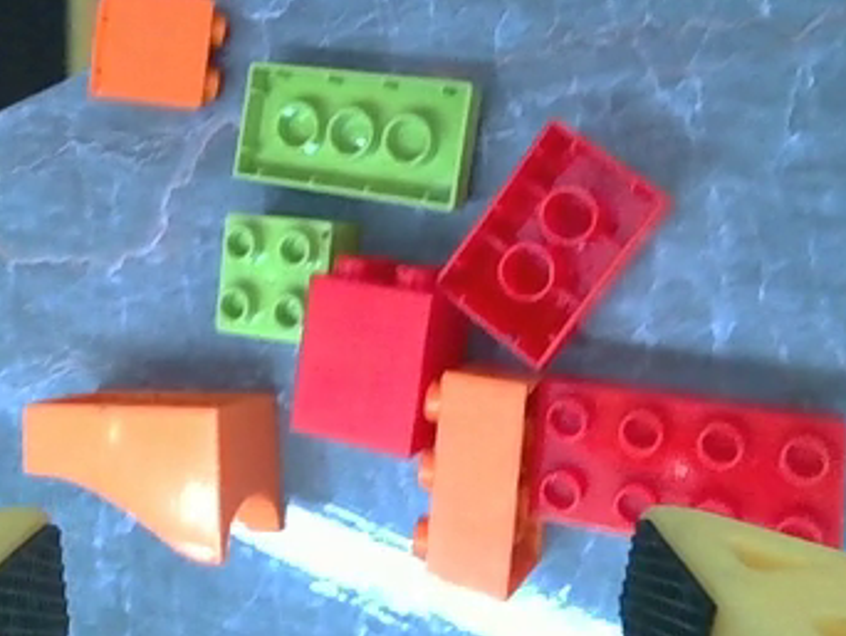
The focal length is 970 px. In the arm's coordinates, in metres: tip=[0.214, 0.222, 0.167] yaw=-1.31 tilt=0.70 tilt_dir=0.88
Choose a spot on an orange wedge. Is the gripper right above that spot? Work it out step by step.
Orange wedge: pixel (166, 459)
Spot straight below the gripper: (612, 400)
Gap right in the image ≈ -0.108 m
Gap up in the image ≈ -0.018 m
Image right, in the arm's axes = (cos(yaw), sin(yaw)) = (cos(-1.31), sin(-1.31)) = (0.258, -0.966)
Image up, in the arm's axes = (-sin(yaw), cos(yaw)) = (0.966, 0.258)
Move = gap right × image right + gap up × image up = -0.108 × (0.258, -0.966) + (-0.018) × (0.966, 0.258) = (-0.045, 0.100) m
Target = tip + move = (0.214, 0.222) + (-0.045, 0.100) = (0.169, 0.322) m
Length of the move = √((-0.045)² + 0.100²) = 0.110 m
Lined up (within 0.02 m)? 0.110 ≥ 0.02, so no
